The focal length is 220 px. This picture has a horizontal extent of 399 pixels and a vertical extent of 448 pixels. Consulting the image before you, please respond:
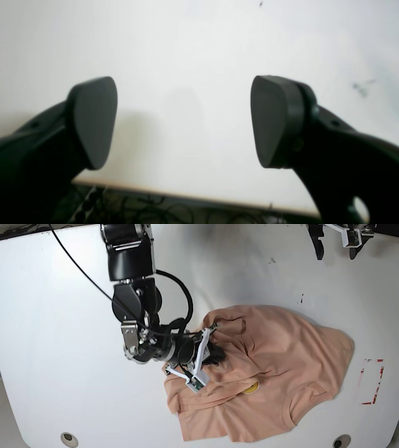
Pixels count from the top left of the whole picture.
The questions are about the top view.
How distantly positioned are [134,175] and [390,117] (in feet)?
0.687

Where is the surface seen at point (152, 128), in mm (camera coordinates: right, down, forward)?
(-41, 14, 188)

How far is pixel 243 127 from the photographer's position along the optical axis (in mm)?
181

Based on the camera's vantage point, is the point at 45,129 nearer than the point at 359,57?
Yes

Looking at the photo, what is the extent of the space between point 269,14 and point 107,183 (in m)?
0.209

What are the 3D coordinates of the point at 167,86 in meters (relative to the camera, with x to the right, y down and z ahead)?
(-0.029, -0.023, 0.192)

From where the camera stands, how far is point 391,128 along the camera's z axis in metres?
0.171

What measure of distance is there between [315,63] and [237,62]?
6.5 cm

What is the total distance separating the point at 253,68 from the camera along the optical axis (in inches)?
7.51

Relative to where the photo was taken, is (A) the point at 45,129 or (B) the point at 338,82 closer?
(A) the point at 45,129

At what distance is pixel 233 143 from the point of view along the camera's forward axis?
17.9 centimetres

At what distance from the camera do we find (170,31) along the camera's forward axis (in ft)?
0.663

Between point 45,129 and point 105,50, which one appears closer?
point 45,129

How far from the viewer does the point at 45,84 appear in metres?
0.208

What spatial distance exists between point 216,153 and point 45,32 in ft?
0.719

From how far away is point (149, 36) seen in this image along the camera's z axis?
204mm

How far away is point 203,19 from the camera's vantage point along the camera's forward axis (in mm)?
202
